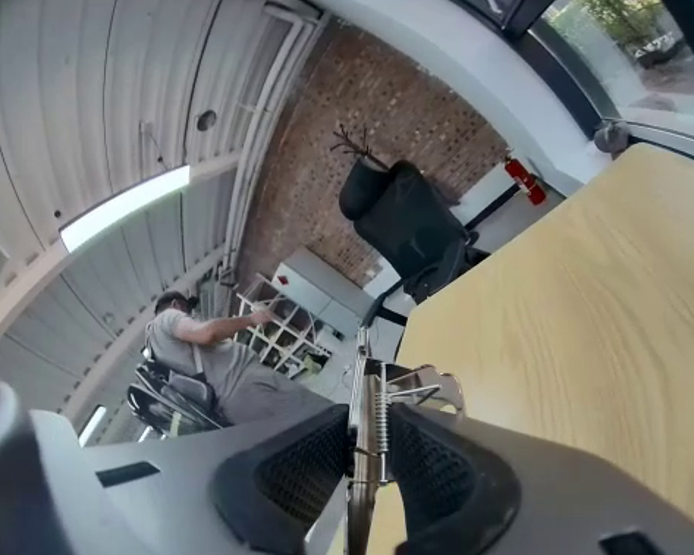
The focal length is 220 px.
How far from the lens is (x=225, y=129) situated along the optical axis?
2222 millimetres

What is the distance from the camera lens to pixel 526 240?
32.6cm

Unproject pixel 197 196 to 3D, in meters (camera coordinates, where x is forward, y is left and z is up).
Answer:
(2.587, 1.946, 1.073)

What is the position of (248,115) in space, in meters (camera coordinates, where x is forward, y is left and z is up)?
(2.356, 1.231, 1.993)

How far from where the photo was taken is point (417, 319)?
1.700ft

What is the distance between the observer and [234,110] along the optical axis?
6.938 ft

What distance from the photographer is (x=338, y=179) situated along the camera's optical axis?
8.576ft

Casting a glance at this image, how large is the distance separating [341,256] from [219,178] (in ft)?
6.639

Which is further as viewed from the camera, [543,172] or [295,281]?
[295,281]

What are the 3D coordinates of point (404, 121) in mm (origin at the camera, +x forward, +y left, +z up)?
(1968, -540, 1586)

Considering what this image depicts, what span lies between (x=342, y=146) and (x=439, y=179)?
113.4 centimetres

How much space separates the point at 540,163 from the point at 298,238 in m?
3.020

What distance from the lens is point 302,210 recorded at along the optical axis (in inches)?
119.47

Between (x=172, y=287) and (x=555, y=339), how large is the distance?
14.057 ft

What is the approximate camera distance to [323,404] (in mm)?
1057

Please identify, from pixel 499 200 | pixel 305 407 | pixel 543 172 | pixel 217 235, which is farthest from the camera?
pixel 217 235

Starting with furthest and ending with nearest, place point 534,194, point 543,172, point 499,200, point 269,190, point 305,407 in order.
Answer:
point 269,190 > point 499,200 > point 534,194 > point 543,172 > point 305,407

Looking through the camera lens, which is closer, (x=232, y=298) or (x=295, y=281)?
(x=295, y=281)

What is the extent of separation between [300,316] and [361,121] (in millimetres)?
3296

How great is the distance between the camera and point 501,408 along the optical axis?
184 mm

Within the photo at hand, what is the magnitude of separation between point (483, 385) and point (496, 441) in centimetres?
22.5

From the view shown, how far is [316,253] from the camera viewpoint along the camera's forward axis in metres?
3.388

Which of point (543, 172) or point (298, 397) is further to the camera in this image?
point (543, 172)
